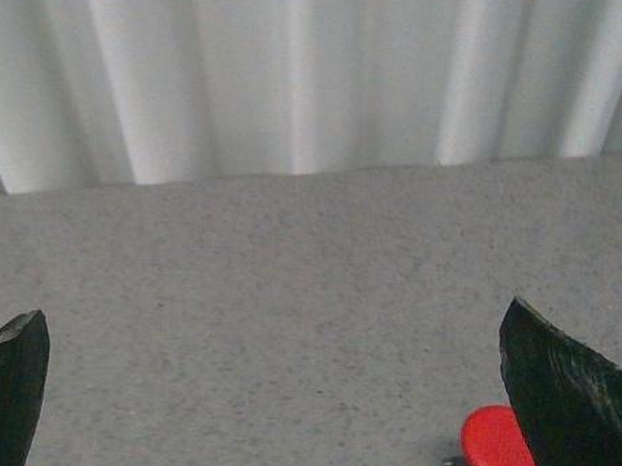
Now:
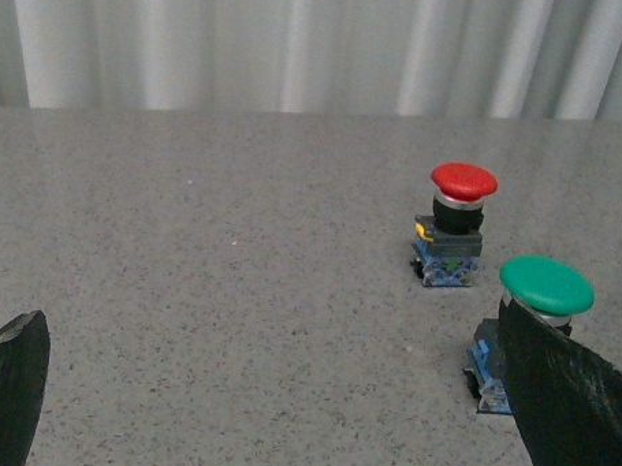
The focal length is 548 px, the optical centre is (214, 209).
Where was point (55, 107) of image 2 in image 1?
[30, 189]
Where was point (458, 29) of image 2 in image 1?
[515, 53]
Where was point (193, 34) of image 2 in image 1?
[174, 95]
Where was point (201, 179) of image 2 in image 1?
[184, 320]
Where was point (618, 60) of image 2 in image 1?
out of view
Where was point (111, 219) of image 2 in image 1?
[70, 409]
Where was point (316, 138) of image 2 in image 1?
[333, 221]
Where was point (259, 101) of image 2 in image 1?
[264, 160]
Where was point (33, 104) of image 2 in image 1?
[9, 188]
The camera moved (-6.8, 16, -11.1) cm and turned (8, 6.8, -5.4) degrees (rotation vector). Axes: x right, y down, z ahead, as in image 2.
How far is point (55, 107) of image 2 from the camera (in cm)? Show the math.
Same point in image 1: (30, 189)
Lens distortion: small
Without the rotation = (30, 189) rotated by (-8, -6.8, 5.4) degrees = (-47, 245)
Shift in y = 245 - 107 = 138 px
Pixels from centre = 245 - 209 = 36 px
Depth = (focal length * move down - pixels from centre * move ahead) / shift = (548 * 16 - 36 * (-11.1)) / 138 = (8768 - (-399.6)) / 138 = 9167.6 / 138 = 66.4 cm
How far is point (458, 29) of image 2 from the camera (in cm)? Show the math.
Same point in image 1: (515, 53)
Lens distortion: small
Without the rotation = (515, 53) rotated by (-8, -6.8, 5.4) degrees = (438, 163)
Shift in y = 163 - 29 = 134 px
Pixels from centre = 163 - 209 = -46 px
Depth = (focal length * move down - pixels from centre * move ahead) / shift = (548 * 16 - (-46) * (-11.1)) / 134 = (8768 - 510.6) / 134 = 8257.4 / 134 = 61.6 cm
